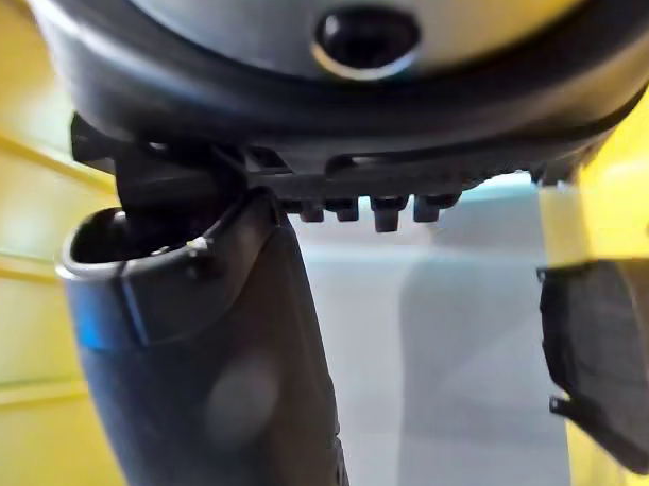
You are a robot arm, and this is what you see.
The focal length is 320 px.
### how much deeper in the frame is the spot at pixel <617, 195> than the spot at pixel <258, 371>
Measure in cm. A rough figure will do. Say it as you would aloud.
Four centimetres.

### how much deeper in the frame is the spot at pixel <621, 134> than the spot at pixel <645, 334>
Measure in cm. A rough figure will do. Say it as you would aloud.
Four centimetres.

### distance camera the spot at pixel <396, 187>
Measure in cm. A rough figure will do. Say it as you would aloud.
Eight centimetres.

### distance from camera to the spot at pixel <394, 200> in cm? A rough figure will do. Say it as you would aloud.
Ten centimetres.

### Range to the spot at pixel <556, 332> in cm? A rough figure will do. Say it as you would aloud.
Seven centimetres.

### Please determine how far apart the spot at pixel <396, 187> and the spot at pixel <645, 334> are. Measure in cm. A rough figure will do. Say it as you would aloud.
Six centimetres.

